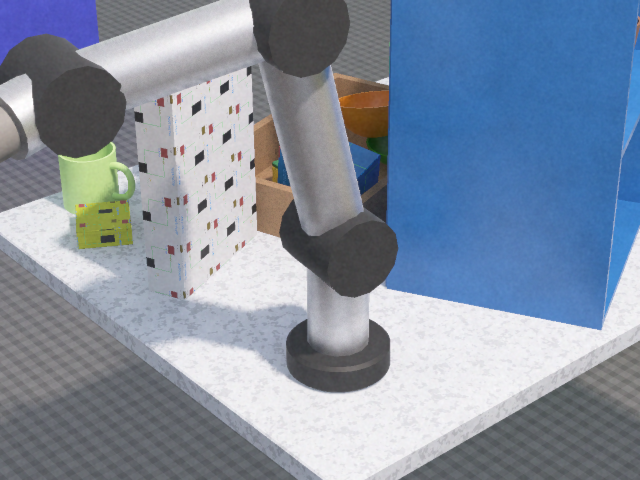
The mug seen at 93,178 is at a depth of 1.89m.
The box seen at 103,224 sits 1.84m from the camera.
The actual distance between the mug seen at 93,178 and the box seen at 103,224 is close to 0.08m.
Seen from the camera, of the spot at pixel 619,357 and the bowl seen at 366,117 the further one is the spot at pixel 619,357.
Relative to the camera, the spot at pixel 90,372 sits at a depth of 2.97m.
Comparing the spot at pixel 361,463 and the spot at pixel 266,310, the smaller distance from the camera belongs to the spot at pixel 361,463.
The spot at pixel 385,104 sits 2.09m from the camera.
